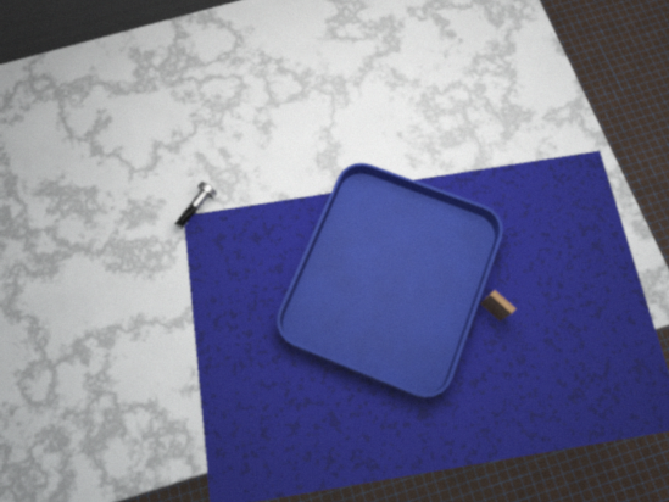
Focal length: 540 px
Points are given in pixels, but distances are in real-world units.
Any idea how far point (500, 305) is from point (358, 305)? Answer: 20 cm.
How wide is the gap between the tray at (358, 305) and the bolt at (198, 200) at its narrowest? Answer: 16 cm.
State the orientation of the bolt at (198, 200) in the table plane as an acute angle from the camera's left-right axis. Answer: 55 deg.
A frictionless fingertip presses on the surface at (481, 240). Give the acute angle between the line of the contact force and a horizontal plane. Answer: 90 deg.
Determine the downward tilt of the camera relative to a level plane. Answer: 73 deg.
